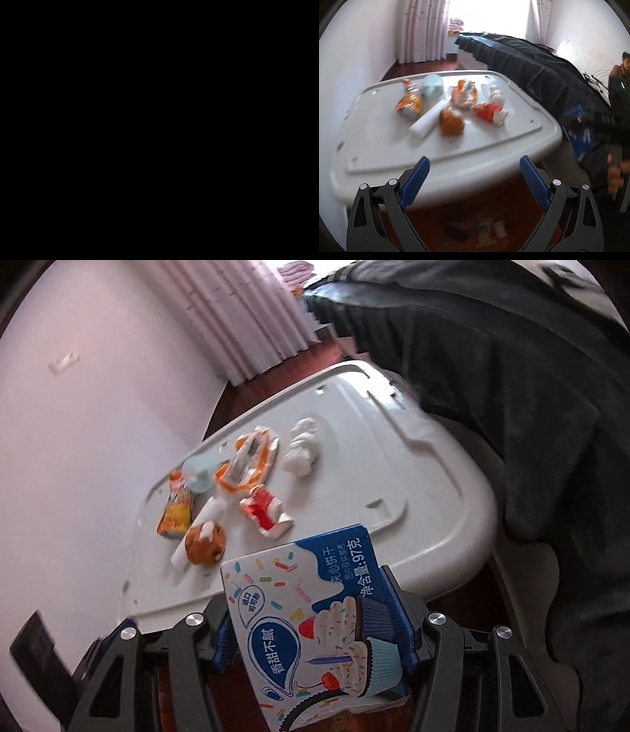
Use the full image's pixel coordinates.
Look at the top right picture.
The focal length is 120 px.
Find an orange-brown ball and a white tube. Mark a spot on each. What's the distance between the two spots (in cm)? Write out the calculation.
Orange-brown ball: pixel (451, 122), depth ≈ 22.6 cm
White tube: pixel (430, 118), depth ≈ 24.6 cm
Difference in the image plane ≈ 5.3 cm
Depth difference = 24.6 − 22.6 = 2.0 cm
Straight-line distance = √(difference in the image plane² + depth difference²) = √(5.3² + 2.0²) = 5.7 cm
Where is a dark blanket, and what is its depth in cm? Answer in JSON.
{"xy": [523, 60], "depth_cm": 45.0}
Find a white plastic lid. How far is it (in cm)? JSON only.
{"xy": [494, 143], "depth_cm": 24.1}
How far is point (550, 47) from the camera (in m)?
1.865
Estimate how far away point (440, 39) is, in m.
1.496
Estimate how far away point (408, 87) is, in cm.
27.6
